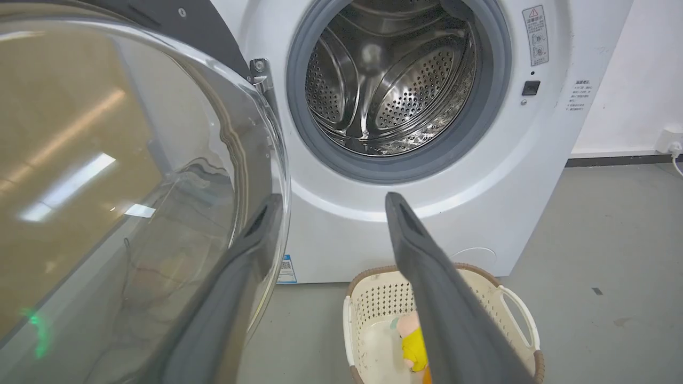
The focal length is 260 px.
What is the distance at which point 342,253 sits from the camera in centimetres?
59.1

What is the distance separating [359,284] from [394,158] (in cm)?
25.8

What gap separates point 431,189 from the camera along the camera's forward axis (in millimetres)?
506

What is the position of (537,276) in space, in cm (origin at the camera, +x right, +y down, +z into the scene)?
(51.9, 23.6, 66.2)

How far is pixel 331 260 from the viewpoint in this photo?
23.94 inches

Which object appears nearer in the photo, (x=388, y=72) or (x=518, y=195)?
(x=518, y=195)

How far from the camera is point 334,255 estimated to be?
597 millimetres

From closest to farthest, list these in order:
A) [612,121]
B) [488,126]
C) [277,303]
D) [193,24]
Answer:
[193,24], [488,126], [277,303], [612,121]

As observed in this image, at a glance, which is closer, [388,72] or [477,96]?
[477,96]

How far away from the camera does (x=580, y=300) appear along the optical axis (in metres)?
0.596

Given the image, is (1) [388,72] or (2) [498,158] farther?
(1) [388,72]

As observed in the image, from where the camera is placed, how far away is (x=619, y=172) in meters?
0.989

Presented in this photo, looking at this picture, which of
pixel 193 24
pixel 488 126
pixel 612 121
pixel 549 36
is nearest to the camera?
pixel 193 24

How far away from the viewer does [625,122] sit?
924 mm

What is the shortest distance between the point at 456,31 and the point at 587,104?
0.373 meters

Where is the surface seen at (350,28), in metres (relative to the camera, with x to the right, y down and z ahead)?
(0.034, -0.415, 0.679)

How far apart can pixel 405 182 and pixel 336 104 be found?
407mm

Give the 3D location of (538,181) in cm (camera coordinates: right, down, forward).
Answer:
(37.0, -0.8, 47.0)

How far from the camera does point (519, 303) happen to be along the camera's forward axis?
0.430 meters

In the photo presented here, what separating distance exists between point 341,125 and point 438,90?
304 millimetres

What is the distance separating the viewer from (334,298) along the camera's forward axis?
0.661 metres

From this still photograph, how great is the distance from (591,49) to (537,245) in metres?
0.587

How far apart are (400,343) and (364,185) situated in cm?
34.4
